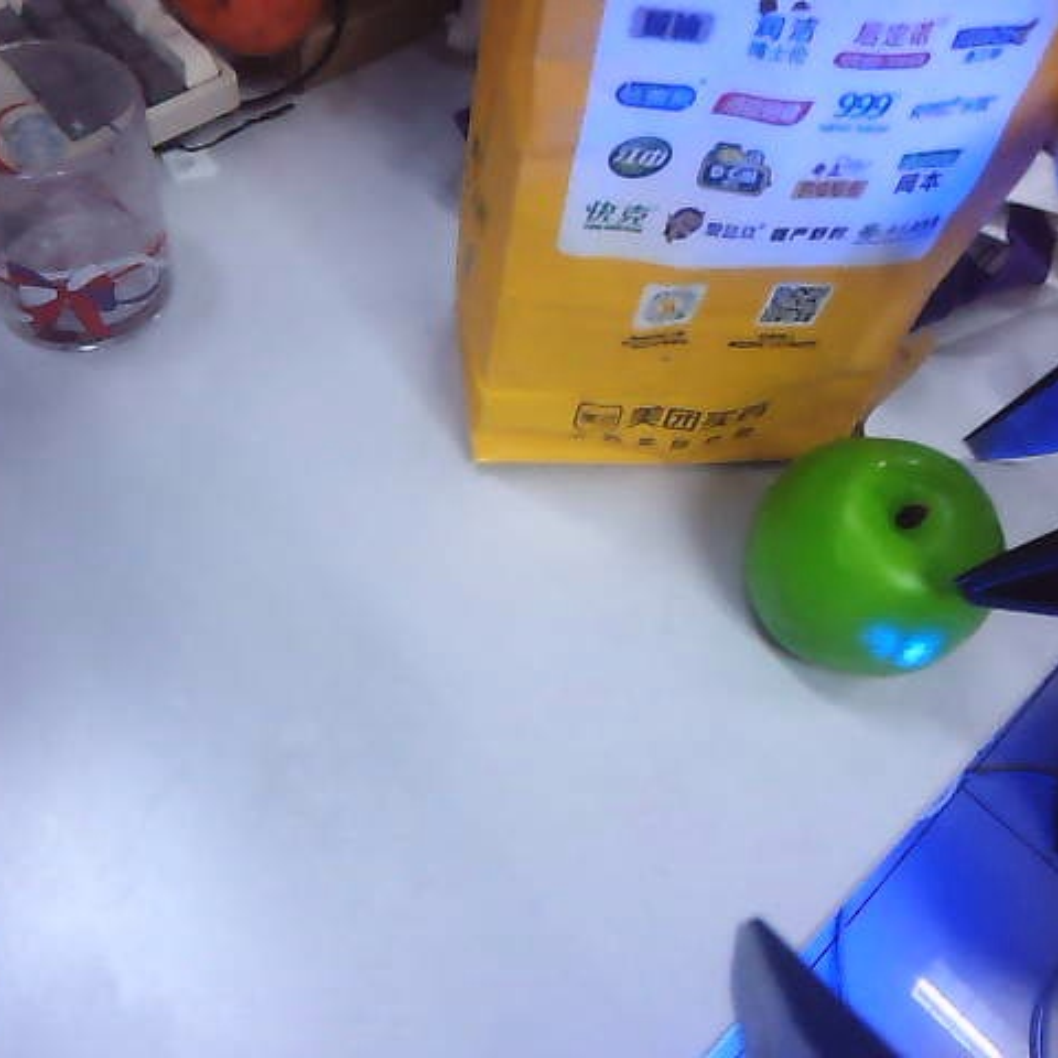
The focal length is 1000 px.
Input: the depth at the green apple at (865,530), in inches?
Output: The green apple at (865,530) sits about 12.3in away.
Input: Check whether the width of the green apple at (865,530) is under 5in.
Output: yes
